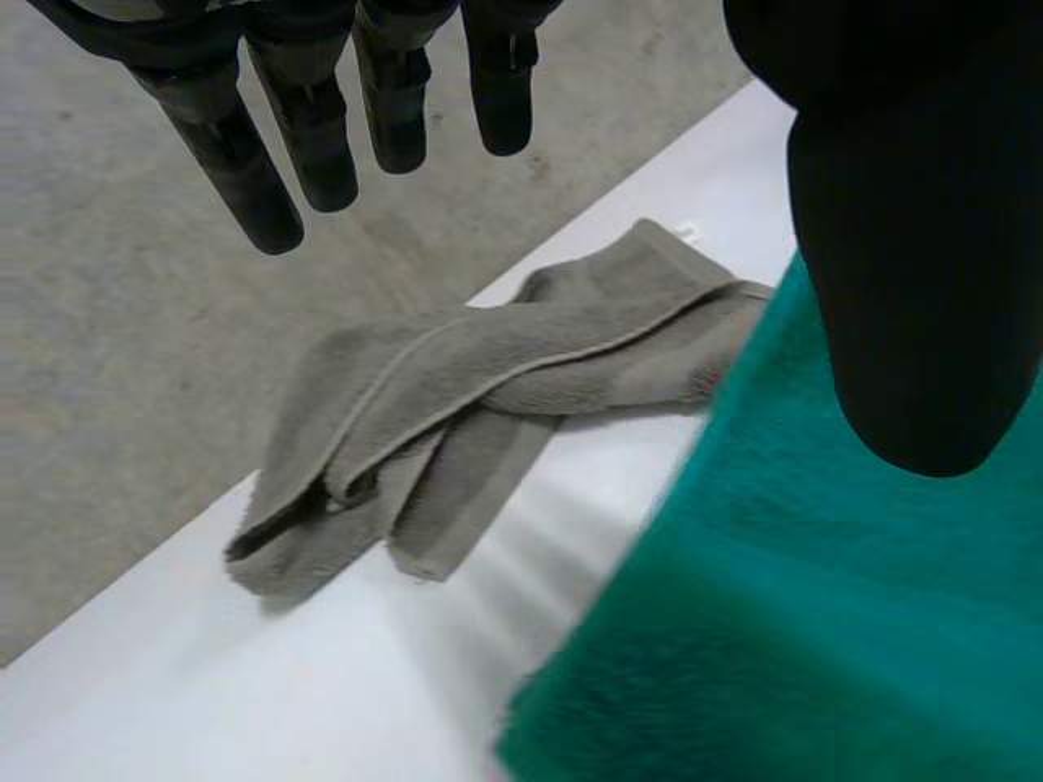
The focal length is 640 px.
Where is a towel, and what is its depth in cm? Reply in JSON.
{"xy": [411, 427], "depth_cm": 36.2}
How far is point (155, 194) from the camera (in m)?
0.51
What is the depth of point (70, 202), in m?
0.49
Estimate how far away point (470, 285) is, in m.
0.67
